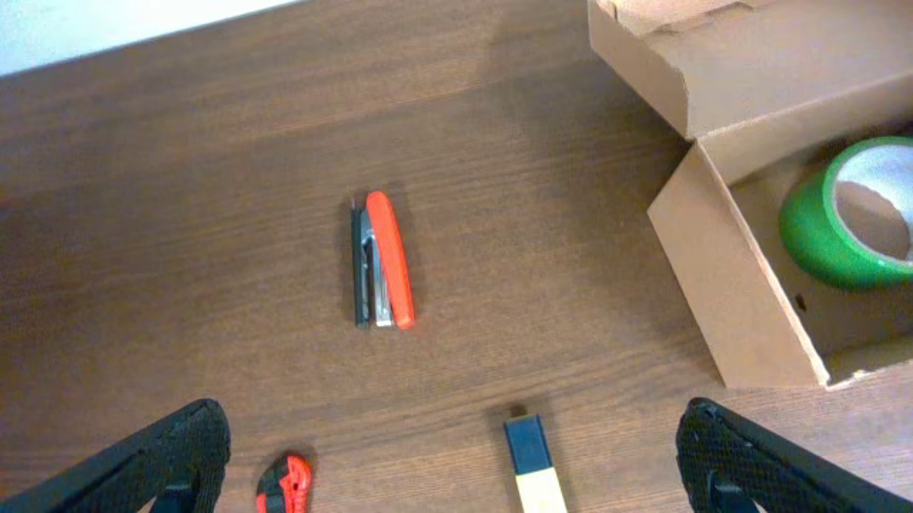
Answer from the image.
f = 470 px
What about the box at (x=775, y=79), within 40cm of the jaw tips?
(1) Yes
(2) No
(1) Yes
